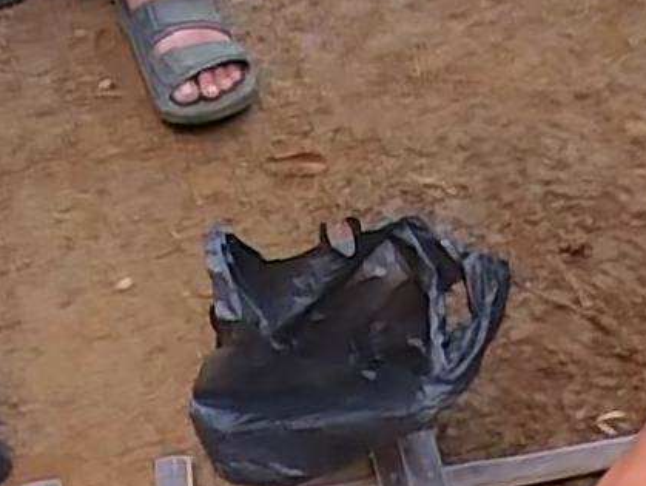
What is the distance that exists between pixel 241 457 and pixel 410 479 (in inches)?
5.01

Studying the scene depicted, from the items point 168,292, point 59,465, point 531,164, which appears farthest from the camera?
point 531,164

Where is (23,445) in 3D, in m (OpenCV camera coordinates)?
(-0.241, 0.162, 0.757)

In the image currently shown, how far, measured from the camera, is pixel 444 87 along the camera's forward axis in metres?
1.109

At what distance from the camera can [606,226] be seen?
0.933m

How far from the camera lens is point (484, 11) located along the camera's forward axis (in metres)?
1.232

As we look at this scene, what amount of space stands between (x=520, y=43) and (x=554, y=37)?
4.0 cm

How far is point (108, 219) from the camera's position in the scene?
0.960m

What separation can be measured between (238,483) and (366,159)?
42.2 centimetres

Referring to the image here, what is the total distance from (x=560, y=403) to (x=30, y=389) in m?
0.442

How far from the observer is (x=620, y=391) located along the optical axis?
0.784 meters

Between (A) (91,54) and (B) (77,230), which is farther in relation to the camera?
(A) (91,54)

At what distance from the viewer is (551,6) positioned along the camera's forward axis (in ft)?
3.985

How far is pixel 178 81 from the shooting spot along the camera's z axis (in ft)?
3.428

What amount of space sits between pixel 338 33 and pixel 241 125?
0.211 meters

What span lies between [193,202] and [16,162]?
0.685 feet

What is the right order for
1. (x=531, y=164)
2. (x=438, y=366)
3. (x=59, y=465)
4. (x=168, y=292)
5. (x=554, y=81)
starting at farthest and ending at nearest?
1. (x=554, y=81)
2. (x=531, y=164)
3. (x=168, y=292)
4. (x=59, y=465)
5. (x=438, y=366)

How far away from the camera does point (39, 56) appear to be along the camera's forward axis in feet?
3.815

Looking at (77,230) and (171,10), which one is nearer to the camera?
(77,230)

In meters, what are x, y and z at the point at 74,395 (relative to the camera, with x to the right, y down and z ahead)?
(-0.208, 0.128, 0.794)

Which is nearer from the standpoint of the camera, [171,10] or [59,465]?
[59,465]

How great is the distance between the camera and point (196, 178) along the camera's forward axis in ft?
3.287

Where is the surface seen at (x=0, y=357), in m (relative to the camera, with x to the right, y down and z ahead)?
(-0.281, 0.100, 0.827)
